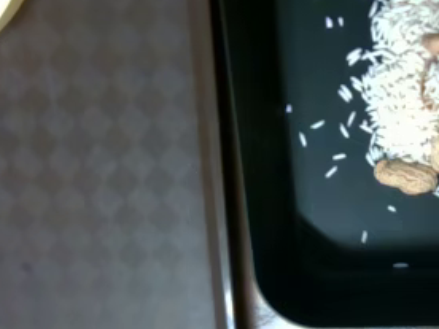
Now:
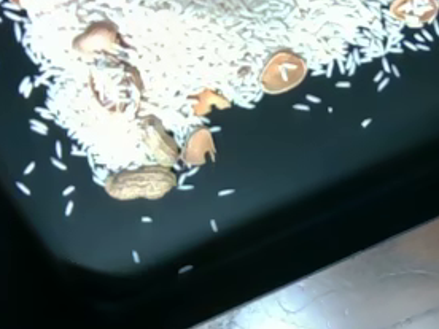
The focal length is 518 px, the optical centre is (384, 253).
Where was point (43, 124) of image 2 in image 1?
[350, 93]
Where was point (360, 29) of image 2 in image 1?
out of view
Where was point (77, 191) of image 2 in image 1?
[346, 160]
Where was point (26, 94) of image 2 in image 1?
[350, 62]
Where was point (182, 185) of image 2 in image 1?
[438, 192]
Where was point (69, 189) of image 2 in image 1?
[340, 156]
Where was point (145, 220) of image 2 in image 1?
[390, 208]
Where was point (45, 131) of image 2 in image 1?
[348, 98]
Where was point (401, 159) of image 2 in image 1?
out of view
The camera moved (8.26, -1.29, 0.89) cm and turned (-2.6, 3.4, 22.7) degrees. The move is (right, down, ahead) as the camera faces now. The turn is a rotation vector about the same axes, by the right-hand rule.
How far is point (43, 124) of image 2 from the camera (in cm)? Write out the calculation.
Same point in image 1: (350, 93)
Lens distortion: too large to triangulate
Estimated depth ≈ 20.5 cm
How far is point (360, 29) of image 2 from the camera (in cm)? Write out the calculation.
Same point in image 1: out of view, so can't triangulate
Estimated depth ≈ 20.8 cm
